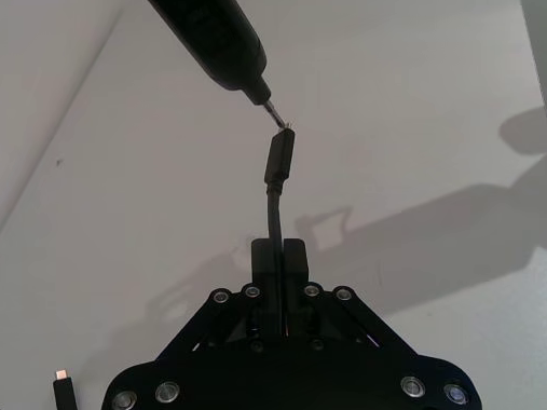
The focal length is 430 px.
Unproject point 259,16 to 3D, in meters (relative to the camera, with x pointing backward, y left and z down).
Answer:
(-0.585, 0.020, -0.263)

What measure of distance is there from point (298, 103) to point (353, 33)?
0.464 ft

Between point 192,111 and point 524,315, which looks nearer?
point 524,315

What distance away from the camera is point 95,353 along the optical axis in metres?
0.30

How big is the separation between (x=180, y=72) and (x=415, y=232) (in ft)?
1.18

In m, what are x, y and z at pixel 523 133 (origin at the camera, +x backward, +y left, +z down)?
(-0.350, -0.205, -0.059)

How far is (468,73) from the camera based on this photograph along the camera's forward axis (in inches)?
16.29

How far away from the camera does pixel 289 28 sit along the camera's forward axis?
0.55 m

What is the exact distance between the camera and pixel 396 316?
10.64 inches

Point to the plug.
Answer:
(278, 158)

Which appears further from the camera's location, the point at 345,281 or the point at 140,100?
the point at 140,100

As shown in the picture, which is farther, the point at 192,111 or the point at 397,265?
the point at 192,111

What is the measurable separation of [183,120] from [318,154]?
6.54 inches

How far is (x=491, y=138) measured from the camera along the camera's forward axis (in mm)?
353

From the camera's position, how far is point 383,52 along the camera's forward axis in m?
0.47

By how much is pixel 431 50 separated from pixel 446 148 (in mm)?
155

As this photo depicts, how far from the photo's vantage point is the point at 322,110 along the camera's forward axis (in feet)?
1.38

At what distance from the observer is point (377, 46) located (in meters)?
0.48
